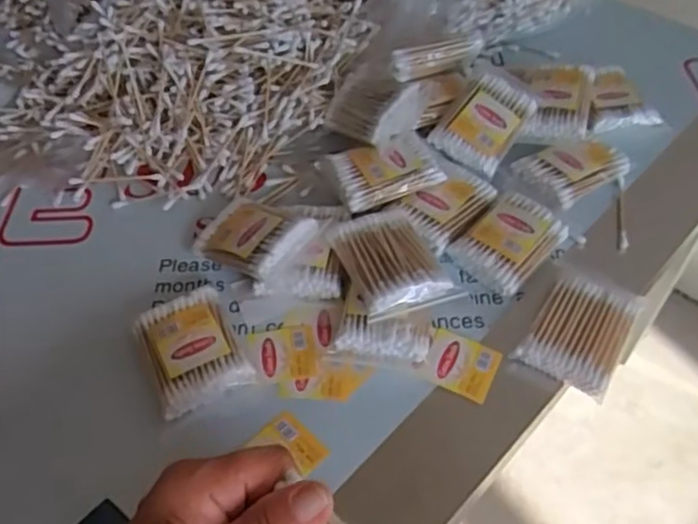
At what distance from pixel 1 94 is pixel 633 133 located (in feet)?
1.77

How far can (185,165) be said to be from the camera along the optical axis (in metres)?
0.53

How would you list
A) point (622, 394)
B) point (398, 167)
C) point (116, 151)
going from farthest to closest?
point (622, 394) → point (116, 151) → point (398, 167)

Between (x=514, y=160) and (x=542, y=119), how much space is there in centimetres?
3.9

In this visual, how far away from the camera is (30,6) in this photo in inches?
25.04

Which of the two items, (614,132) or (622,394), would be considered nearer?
(614,132)

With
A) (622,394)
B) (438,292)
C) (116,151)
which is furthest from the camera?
(622,394)

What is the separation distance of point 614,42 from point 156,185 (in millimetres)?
564

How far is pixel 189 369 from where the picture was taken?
0.40m

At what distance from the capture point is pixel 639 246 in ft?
1.56

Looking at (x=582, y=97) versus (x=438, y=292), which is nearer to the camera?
(x=438, y=292)

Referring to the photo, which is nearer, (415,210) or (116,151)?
(415,210)

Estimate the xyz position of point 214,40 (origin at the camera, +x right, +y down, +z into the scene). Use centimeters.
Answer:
(-10.7, -17.6, 52.3)

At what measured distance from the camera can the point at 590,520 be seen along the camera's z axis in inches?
31.29

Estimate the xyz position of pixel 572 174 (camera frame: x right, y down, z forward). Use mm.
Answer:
(167, -66, 493)

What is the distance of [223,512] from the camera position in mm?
262

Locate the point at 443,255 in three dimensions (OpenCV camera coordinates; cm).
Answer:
(6.6, -0.5, 46.2)

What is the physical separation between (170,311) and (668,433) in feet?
2.38

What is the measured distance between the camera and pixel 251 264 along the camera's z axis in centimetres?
43.3

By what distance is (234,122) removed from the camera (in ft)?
1.74

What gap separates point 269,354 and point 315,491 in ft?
0.55

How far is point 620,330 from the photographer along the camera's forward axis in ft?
1.36

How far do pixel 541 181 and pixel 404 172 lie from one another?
0.11m
